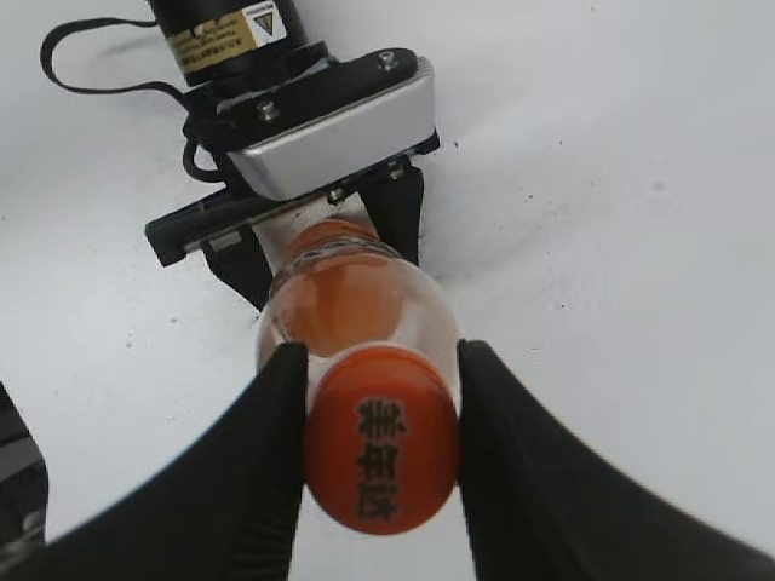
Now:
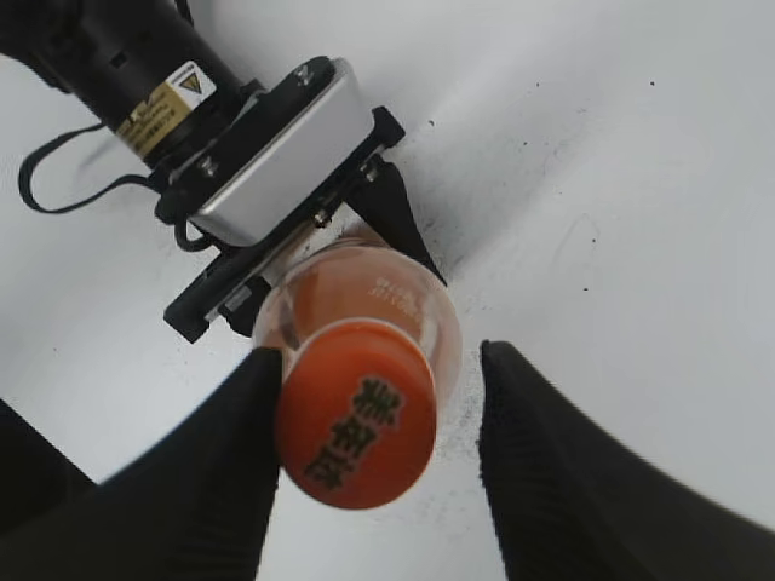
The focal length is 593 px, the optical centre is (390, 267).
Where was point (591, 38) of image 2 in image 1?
[624, 124]
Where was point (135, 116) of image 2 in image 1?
[199, 31]
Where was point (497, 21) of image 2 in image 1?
[549, 75]
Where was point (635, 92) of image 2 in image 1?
[642, 187]
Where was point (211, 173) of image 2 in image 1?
[268, 118]
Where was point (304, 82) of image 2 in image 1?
[385, 68]
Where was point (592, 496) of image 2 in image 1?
on the gripper
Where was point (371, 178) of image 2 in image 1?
[394, 176]
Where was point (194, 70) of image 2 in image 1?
[272, 10]
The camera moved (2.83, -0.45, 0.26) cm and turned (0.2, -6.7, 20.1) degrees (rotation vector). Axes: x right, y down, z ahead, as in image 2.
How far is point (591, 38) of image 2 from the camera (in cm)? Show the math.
Same point in image 1: (624, 124)
Lens distortion: small
With the camera's turn undone = (624, 124) rotated by (-0.2, 6.7, -20.1) degrees = (639, 32)
Parallax in x = 639 - 591 = 48 px
Pixels from centre = 639 - 390 = 249 px
Depth = (focal length * move right - pixels from centre * move ahead) / parallax = (593 * 2.83 - 249 * 0.26) / 48 = (1678.19 - 64.74) / 48 = 1613.45 / 48 = 33.6 cm
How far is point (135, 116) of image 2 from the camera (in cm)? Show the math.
Same point in image 1: (199, 31)
Lens distortion: small
With the camera's turn undone = (199, 31) rotated by (-0.2, 6.7, -20.1) degrees = (206, 107)
Parallax in x = 206 - 135 = 71 px
Pixels from centre = 206 - 390 = -184 px
Depth = (focal length * move right - pixels from centre * move ahead) / parallax = (593 * 2.83 - (-184) * 0.26) / 71 = (1678.19 - (-47.84)) / 71 = 1726.03 / 71 = 24.3 cm
